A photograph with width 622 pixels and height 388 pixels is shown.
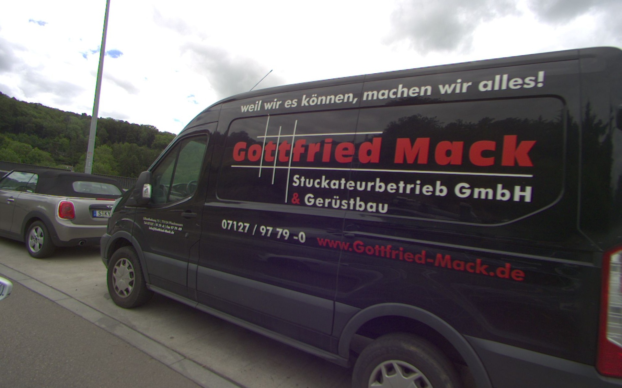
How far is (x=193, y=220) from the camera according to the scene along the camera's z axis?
3.03 m

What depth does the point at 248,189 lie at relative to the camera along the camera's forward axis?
2731 mm

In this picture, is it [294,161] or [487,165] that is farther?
[294,161]

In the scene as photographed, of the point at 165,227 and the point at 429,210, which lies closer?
the point at 429,210

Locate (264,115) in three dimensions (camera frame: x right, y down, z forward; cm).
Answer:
(-41, -73, 278)

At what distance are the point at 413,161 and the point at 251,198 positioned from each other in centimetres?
137

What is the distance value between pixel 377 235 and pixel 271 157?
1.11 meters

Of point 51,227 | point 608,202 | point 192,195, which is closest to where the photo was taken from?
point 608,202

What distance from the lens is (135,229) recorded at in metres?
3.53

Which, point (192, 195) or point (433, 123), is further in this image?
point (192, 195)

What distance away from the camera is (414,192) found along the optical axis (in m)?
2.03

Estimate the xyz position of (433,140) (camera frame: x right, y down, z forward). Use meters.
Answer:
(0.75, -0.37, 1.98)

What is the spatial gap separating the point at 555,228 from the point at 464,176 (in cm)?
52

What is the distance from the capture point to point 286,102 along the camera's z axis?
265 cm

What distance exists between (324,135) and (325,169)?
246mm

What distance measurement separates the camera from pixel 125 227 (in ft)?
12.2

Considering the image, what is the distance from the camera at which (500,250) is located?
1.78 meters

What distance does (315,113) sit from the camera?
245 cm

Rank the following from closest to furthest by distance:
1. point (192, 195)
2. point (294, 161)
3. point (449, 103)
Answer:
point (449, 103), point (294, 161), point (192, 195)

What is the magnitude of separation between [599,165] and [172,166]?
3.35 m

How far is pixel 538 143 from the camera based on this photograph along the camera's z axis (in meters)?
1.75

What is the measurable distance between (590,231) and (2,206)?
311 inches

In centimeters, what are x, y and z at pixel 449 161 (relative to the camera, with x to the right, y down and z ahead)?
(84, -24, 195)
